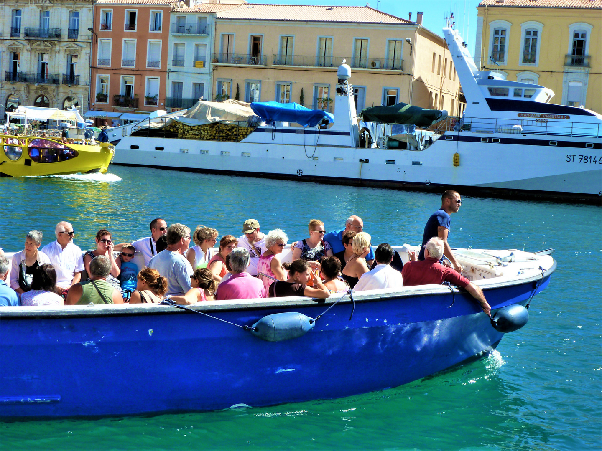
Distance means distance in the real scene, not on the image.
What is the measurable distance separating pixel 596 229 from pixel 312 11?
29.0 meters

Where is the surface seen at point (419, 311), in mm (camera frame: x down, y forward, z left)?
(770, 5949, -1058)

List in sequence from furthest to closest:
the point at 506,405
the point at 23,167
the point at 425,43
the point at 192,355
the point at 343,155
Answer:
1. the point at 425,43
2. the point at 343,155
3. the point at 23,167
4. the point at 506,405
5. the point at 192,355

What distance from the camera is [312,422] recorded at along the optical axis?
5.75m

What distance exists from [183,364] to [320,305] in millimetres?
1189

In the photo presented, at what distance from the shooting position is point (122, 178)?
2730 centimetres

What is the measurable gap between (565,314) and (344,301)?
521 cm

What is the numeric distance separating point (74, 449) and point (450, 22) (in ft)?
94.7

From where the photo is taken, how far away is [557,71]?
130ft

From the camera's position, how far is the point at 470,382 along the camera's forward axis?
22.7 ft

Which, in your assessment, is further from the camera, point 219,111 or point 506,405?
point 219,111

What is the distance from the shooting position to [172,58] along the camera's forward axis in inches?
1786

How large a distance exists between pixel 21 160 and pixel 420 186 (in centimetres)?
1639

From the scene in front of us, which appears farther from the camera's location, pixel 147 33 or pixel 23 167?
pixel 147 33

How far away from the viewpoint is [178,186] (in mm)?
25344

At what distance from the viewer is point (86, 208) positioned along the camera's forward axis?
1800 cm

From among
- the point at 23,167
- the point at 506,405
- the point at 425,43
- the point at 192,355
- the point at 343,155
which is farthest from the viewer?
the point at 425,43

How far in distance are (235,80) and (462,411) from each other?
39.5 metres

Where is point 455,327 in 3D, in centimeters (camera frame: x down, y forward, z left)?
(98, 642, -150)

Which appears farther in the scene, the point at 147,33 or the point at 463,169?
the point at 147,33

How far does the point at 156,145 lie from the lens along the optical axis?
3381cm

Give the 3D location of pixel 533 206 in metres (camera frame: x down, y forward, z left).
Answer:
(-0.72, 25.22, -8.84)

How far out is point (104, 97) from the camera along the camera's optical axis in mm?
46969
